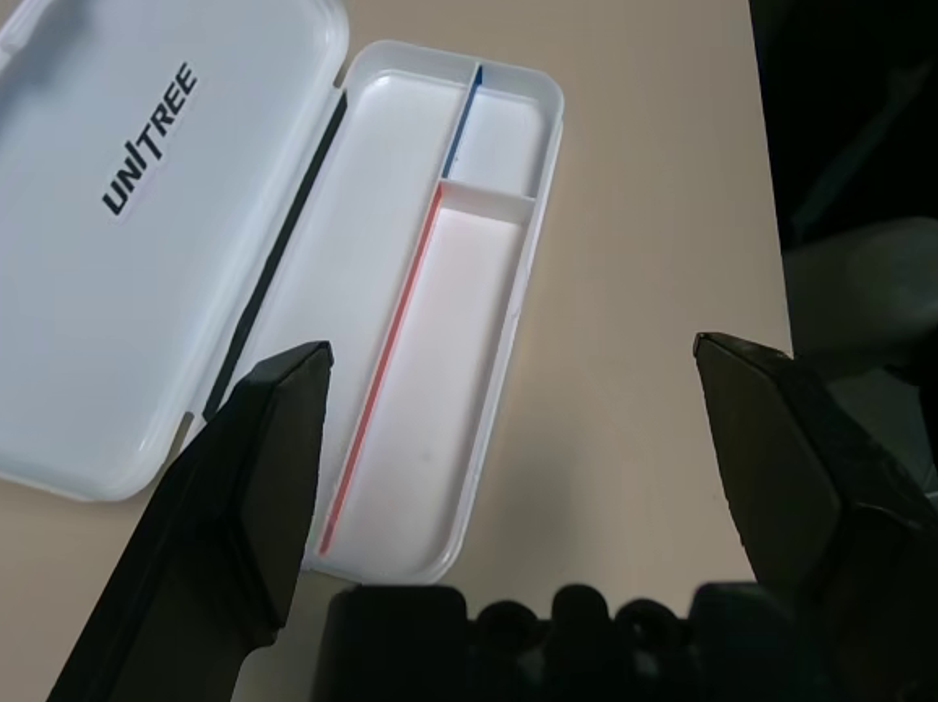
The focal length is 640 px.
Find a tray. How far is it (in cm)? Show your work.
Location: (434, 367)
Edges: (271, 283), (512, 342)
Span in pixels = √((512 - 271)² + (342 - 283)²) = 248 px
True span ≈ 8.5 cm
Distance = focal length × true span / span in pixels = 640 × 8.5 / 248 = 21.9 cm
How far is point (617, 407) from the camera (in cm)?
21.4
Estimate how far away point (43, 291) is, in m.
0.16
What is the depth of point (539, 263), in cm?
23.6
